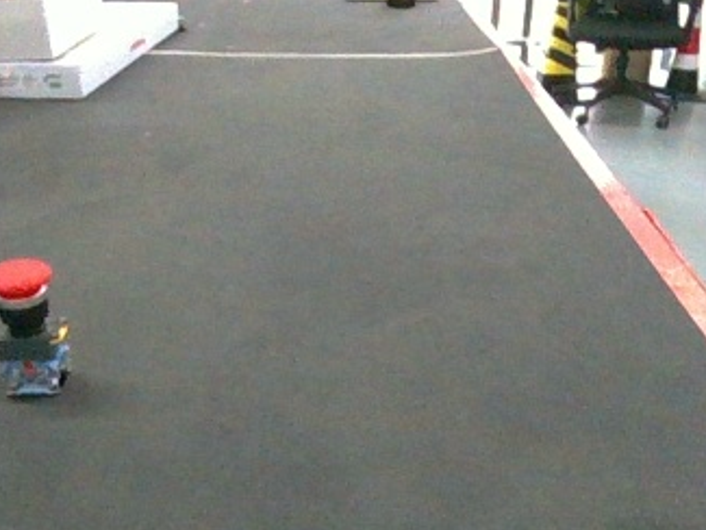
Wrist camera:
How much farther away does point 439,72 sit than point 368,303? Round it.
Answer:
~72 cm.
How much farther away does point 476,246 sit than point 609,428? Round it.
Answer:
~26 cm.
How much farther away does point 622,305 sit than point 600,465? Round it.
Answer:
~19 cm.
What's the camera's distance to point 61,218? Round it.
Answer:
~81 cm.
